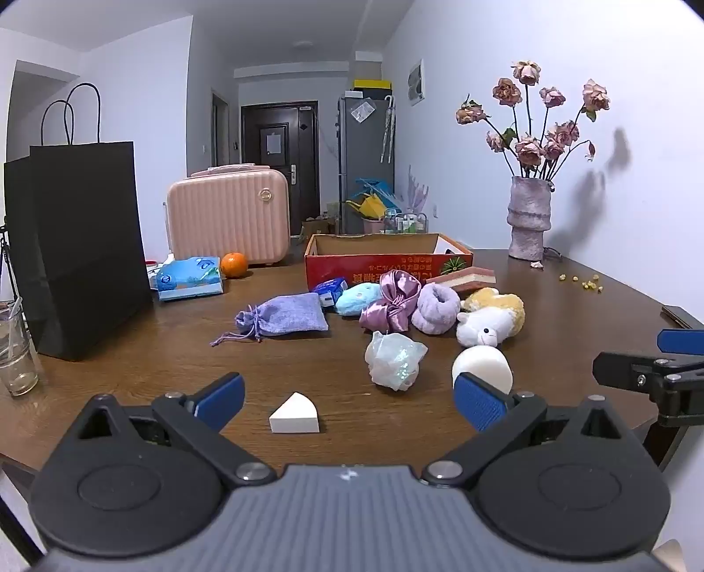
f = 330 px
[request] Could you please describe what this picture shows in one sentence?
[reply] A black gripper with blue pads reaches toward a brown wooden table holding assorted soft items, bags, a box and a vase of flowers, with a hallway and a dark door in the background.
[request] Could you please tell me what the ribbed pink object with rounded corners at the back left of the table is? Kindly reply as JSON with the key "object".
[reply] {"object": "suitcase"}
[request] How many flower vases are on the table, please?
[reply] There is one flower vase on the table.
[request] The pink case at [229, 216] or the white wedge sponge at [295, 414], farther from camera? Reply in plain English.
[reply] Between the pink case at [229, 216] and the white wedge sponge at [295, 414], the one lying at greater depth is the pink case.
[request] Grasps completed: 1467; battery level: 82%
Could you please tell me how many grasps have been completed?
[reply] 1467 grasps have been completed.
